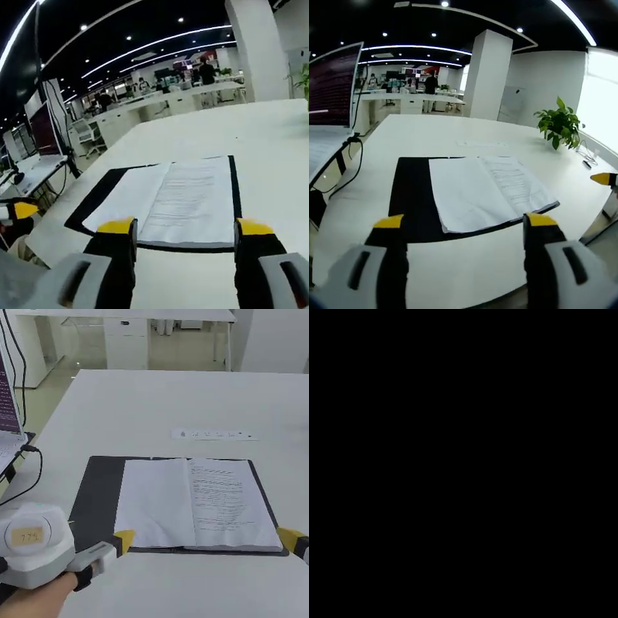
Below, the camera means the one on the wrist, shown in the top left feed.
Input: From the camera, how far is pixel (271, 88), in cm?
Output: ~202 cm
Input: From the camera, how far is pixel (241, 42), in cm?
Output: ~195 cm
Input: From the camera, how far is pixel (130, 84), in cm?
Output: ~582 cm
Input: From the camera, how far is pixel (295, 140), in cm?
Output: ~38 cm
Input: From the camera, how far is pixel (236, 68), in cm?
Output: ~511 cm
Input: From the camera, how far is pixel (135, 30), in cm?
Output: ~348 cm
